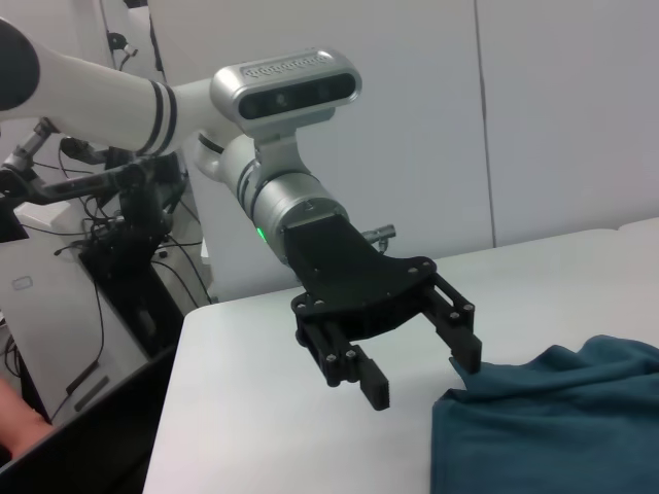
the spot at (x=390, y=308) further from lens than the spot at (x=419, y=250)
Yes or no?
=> No.
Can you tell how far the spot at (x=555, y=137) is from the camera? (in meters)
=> Estimated at 0.859 metres.
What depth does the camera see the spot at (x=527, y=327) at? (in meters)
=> That's 0.629 metres.
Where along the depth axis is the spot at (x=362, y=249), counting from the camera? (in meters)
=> I'd estimate 0.441 metres.
